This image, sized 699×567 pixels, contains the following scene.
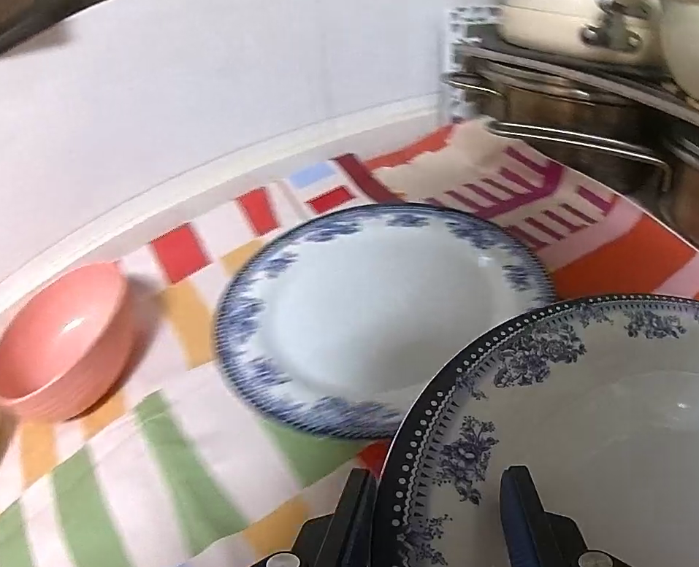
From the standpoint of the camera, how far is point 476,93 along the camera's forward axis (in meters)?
0.435

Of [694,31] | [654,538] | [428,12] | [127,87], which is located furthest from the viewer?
[428,12]

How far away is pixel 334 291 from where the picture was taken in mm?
315

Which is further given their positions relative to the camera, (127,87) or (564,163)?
(564,163)

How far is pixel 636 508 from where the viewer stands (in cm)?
10.3

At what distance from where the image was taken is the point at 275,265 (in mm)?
335

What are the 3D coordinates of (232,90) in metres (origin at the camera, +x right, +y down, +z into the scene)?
(-0.113, -0.180, 0.381)

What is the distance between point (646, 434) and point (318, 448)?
0.157 metres

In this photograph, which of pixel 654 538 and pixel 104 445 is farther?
pixel 104 445

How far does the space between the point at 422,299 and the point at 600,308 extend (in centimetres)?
14.9

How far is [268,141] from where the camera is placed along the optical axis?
0.427 m

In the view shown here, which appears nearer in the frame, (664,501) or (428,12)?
(664,501)

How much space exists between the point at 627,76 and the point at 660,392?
1.006ft

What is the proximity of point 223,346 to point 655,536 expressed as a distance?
9.80 inches

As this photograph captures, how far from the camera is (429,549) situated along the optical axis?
3.76 inches

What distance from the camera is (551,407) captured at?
132mm

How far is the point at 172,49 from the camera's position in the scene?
33.2 cm

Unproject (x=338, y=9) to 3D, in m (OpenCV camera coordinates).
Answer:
(-0.024, -0.271, 0.384)

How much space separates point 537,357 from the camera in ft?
0.473

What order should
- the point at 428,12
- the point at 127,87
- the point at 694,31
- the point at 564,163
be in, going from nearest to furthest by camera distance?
the point at 694,31 → the point at 127,87 → the point at 564,163 → the point at 428,12

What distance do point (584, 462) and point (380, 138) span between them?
1.352 ft

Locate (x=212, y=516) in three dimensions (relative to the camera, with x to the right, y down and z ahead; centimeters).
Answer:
(-7.3, 11.1, 19.6)

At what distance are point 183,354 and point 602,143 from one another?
14.69 inches
